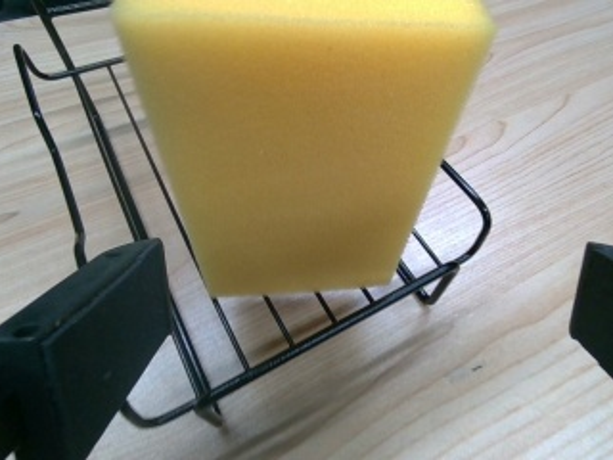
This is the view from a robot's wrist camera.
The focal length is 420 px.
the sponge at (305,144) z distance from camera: 9.8 cm.
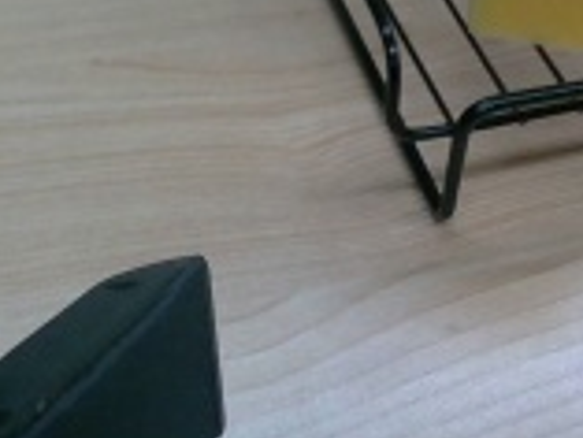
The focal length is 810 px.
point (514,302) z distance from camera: 20.5 cm.
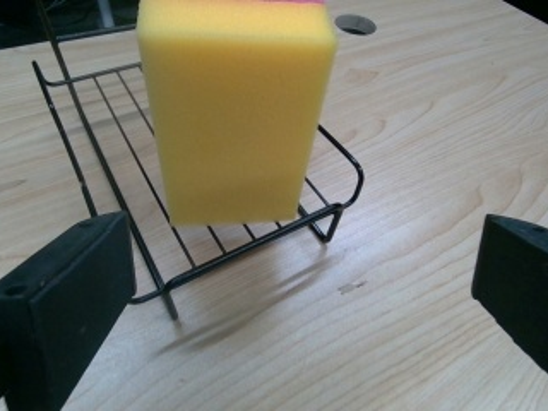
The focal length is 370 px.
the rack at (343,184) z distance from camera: 28.3 cm.
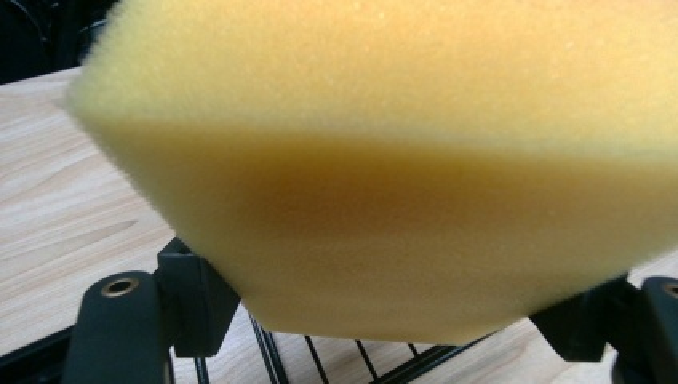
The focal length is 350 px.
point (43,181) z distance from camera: 22.5 cm.
